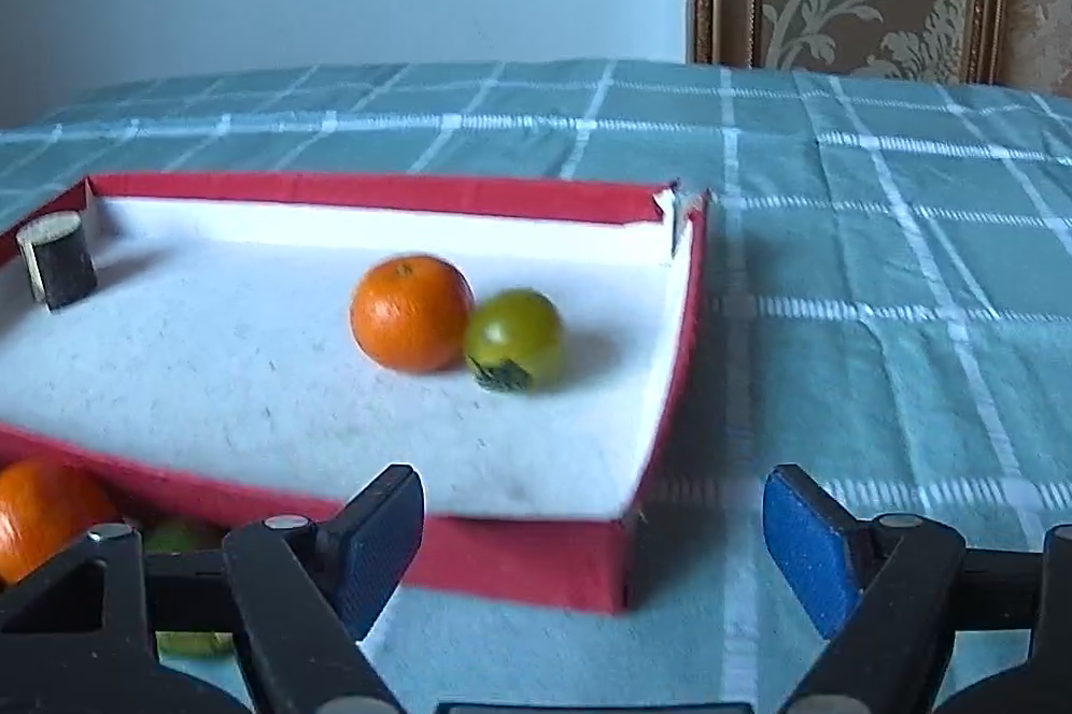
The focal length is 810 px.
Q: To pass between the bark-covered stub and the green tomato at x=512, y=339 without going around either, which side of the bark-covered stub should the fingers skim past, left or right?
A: right
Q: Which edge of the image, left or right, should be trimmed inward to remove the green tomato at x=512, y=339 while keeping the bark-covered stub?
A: right
